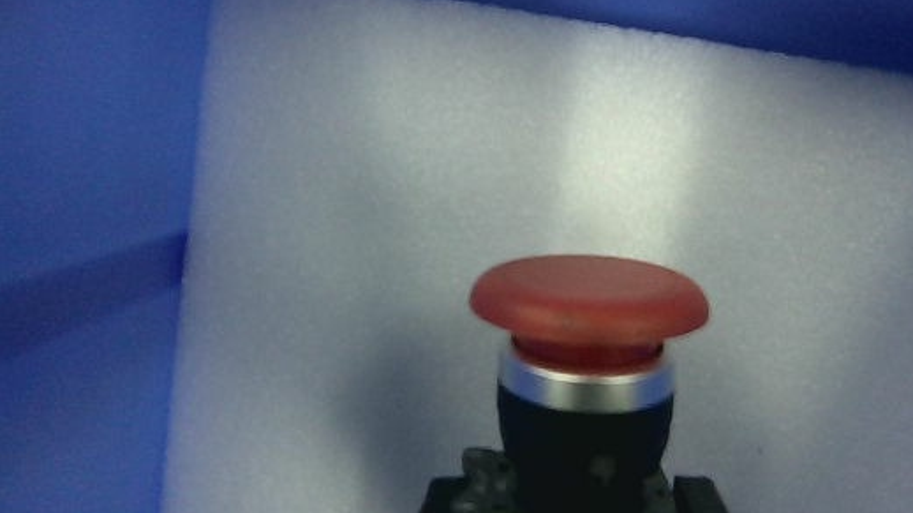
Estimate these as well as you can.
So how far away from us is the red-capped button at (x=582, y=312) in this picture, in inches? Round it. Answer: 5 inches
